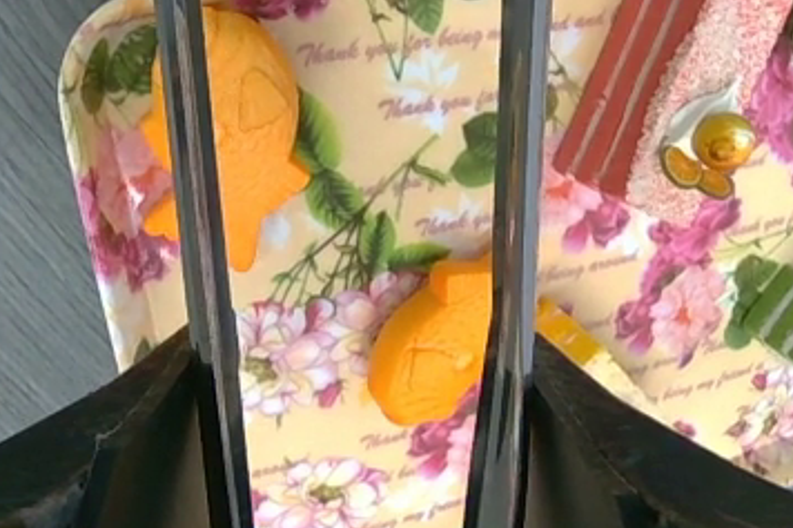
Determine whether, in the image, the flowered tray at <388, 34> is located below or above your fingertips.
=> In the image, the flowered tray at <388, 34> is above the fingertips.
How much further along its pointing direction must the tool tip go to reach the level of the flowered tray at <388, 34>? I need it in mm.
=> To be level with the flowered tray at <388, 34>, the gripper must still advance 97 mm.
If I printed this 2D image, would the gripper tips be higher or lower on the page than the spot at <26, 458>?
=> In the 2D image, the gripper tips appear higher than the spot at <26, 458>.
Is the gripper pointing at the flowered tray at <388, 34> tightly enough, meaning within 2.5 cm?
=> Yes
